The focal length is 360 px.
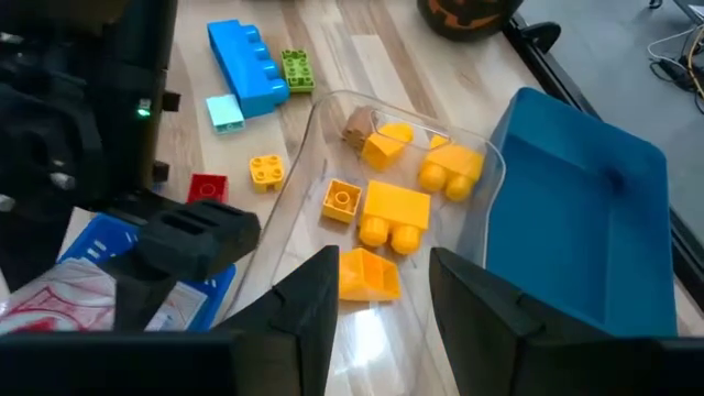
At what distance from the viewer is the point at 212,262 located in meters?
0.152

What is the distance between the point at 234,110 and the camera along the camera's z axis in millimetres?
390

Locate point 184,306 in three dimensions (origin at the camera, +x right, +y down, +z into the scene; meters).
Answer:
(-0.132, 0.082, 0.278)

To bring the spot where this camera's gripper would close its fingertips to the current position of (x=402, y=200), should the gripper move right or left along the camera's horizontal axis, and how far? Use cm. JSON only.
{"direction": "right", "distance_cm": 3.8}

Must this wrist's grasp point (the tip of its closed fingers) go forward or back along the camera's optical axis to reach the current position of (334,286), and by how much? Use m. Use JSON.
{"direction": "back", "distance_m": 0.019}

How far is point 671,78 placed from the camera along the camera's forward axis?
2501mm

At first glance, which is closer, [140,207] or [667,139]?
[140,207]

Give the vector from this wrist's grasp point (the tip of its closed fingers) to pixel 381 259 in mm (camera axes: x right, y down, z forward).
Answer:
(14, 31, 201)

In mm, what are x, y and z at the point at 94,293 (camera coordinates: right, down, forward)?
(-166, 59, 227)

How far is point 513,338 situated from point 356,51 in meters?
0.504

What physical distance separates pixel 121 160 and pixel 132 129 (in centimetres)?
1.7

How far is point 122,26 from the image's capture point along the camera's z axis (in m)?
0.158

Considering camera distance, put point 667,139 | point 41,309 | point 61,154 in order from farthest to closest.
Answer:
point 667,139 → point 41,309 → point 61,154

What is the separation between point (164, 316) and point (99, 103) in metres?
0.157

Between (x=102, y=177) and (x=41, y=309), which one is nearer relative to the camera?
(x=102, y=177)

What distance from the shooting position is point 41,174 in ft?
0.513

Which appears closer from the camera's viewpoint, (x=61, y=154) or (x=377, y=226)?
(x=61, y=154)

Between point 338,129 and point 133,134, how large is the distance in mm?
270

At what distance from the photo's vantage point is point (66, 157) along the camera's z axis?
6.18 inches

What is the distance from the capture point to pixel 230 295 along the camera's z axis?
12.18 inches

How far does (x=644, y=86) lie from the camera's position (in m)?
2.387

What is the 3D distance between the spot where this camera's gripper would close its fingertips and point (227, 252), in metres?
0.087

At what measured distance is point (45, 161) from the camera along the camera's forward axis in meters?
0.158

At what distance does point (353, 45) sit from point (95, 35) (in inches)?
15.87

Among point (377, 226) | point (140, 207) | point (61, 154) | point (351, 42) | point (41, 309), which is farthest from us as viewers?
point (351, 42)

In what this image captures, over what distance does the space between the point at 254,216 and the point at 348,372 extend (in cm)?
18.1

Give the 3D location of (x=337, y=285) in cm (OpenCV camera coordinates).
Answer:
(-0.4, 2.2, 9.3)
